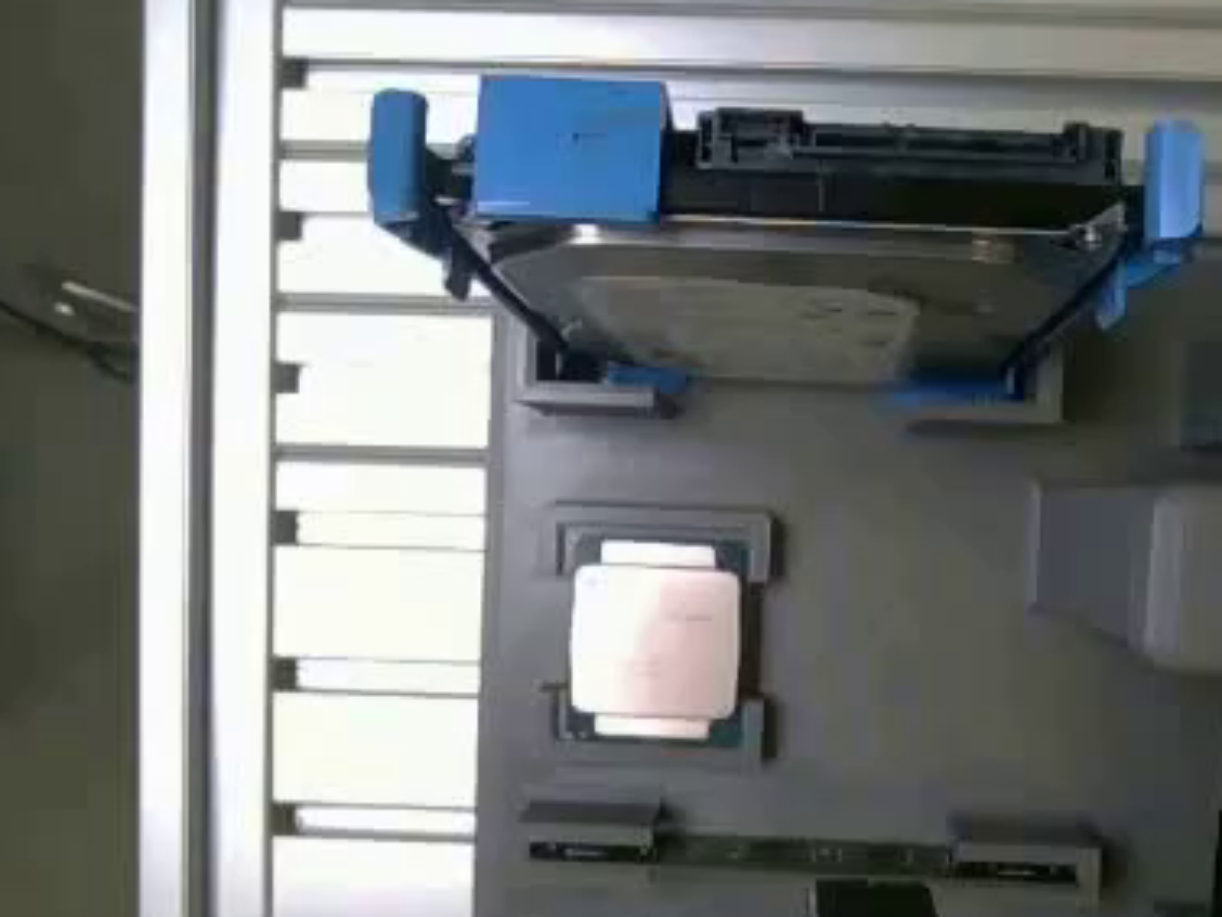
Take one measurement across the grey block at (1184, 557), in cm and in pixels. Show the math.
Physical size ≈ 2.8 cm
Edges: (1184, 486), (1184, 671)
Size in pixels = 671 - 486 = 185 px
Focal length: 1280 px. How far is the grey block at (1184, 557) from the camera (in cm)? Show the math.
Depth = focal length * physical size / size in pixels = 1280 * 2.8 / 185 = 19.4 cm
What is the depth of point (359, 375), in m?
0.342
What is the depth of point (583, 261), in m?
0.199
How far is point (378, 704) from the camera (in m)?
0.345
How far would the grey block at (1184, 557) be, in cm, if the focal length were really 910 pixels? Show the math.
Depth = focal length * physical size / size in pixels = 910 * 2.8 / 185 = 13.8 cm
